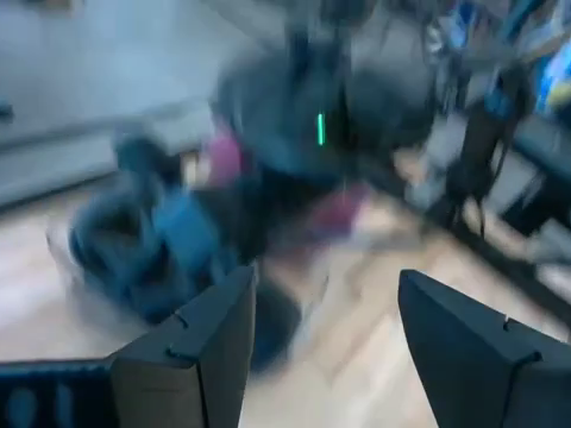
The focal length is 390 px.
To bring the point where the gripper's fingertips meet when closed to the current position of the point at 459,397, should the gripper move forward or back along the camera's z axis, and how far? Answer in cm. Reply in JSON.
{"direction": "back", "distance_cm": 3.5}

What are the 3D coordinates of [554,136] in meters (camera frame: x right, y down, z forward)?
(0.664, -0.192, 0.922)

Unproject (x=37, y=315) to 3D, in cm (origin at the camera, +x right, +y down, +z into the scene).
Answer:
(-25.5, 10.5, 39.9)

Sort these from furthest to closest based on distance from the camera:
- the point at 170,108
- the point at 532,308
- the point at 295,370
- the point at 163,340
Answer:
the point at 170,108 → the point at 532,308 → the point at 295,370 → the point at 163,340

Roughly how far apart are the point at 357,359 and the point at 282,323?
25.5 centimetres

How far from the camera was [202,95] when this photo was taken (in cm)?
242.9

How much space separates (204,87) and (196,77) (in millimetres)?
113

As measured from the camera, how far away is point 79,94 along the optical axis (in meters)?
2.041

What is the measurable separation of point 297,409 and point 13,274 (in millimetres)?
341

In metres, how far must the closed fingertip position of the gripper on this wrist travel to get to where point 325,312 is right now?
0.430

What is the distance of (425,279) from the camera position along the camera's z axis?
3.76 inches

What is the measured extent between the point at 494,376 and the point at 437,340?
0.019 metres

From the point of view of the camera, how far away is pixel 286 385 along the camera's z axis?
1.417ft

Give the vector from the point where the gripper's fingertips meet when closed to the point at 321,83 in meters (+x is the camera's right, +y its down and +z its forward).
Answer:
(0.006, -0.088, 0.092)

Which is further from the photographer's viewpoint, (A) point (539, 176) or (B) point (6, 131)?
(B) point (6, 131)

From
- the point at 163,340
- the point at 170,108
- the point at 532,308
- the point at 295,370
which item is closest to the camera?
the point at 163,340

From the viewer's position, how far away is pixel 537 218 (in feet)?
2.960

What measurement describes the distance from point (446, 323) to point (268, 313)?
0.663 feet

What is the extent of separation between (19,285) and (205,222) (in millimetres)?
301

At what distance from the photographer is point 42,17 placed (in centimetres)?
244.3

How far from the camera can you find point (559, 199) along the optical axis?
0.848m

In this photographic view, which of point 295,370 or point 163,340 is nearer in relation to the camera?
point 163,340

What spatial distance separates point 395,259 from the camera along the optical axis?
64.5cm

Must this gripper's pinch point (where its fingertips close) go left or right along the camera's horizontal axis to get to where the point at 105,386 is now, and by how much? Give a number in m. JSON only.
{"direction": "left", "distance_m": 0.030}

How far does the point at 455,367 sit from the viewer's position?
7.6cm

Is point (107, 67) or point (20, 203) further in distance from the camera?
point (107, 67)

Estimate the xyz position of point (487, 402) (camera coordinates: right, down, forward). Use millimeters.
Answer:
(36, 33, 66)
